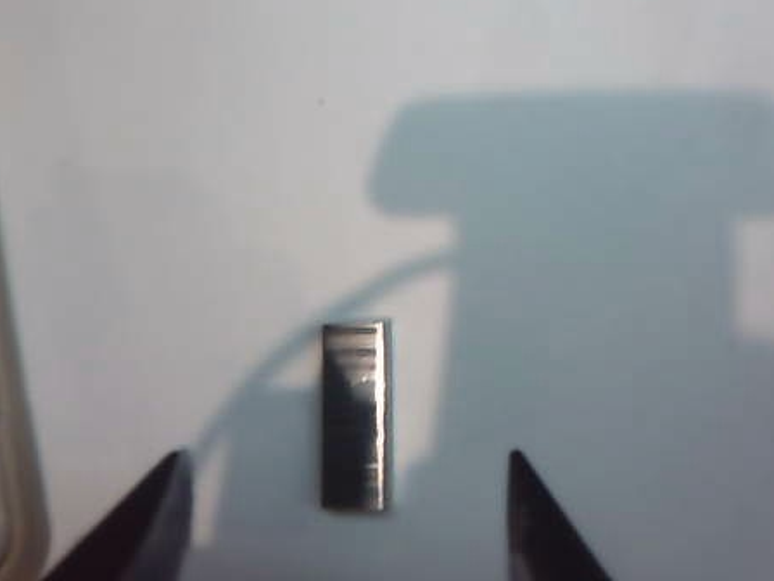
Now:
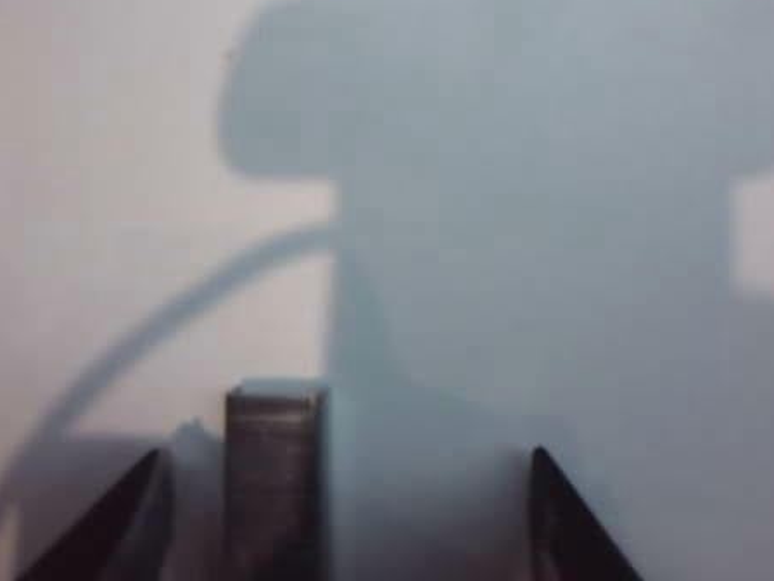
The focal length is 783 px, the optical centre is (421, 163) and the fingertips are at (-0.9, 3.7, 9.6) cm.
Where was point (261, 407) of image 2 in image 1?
[345, 332]
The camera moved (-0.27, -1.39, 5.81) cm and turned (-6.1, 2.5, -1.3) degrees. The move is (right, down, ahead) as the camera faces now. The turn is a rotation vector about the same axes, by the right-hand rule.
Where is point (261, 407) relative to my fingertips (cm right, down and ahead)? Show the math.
In image 1: (345, 332)
Lens distortion: small
With the camera's turn undone = (345, 332) rotated by (6.1, -2.5, 1.3) degrees = (309, 245)
Shift in y = 245 - 407 = -162 px
Pixels from centre = 245 - 163 = 82 px
Depth = (focal length * move down - pixels from centre * move ahead) / shift = (783 * (-1.39) - 82 * 5.81) / (-162) = (-1088.37 - 476.42) / (-162) = -1564.79 / (-162) = 9.7 cm
Right of the camera = (x - centre x) * depth / focal length = (261 - 421) * 9.7 / 783 = -2.0 cm
Down from the camera = (y - centre y) * depth / focal length = (407 - 163) * 9.7 / 783 = 3.0 cm
Offset = (right, down, depth) - fingertips = (-2.0, 3.0, 9.7) - (-0.9, 3.7, 9.6) = (-1.1, -0.7, 0.1) cm
If I closed now, would that point be between the fingertips? yes
